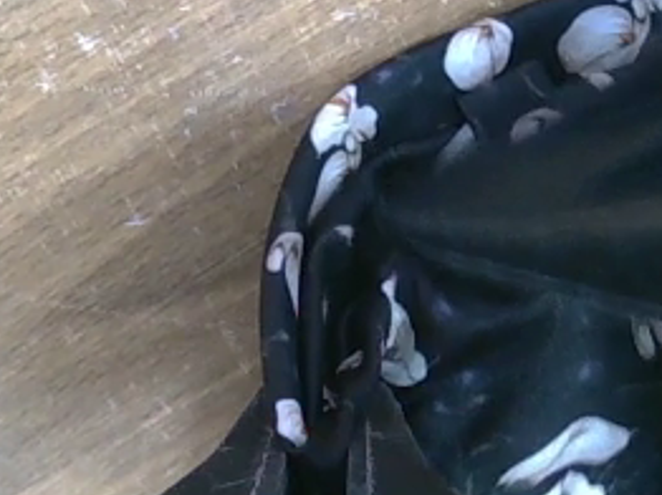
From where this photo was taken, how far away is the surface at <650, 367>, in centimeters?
Approximately 14.4 centimeters.
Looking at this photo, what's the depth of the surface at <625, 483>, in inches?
Approximately 5.8 inches.
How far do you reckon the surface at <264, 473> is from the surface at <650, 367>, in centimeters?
Approximately 6.8 centimeters.
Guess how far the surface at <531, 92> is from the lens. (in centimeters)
Approximately 15.8 centimeters.
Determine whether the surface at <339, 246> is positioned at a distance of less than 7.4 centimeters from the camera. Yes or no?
No.
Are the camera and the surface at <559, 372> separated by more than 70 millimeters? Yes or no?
Yes.
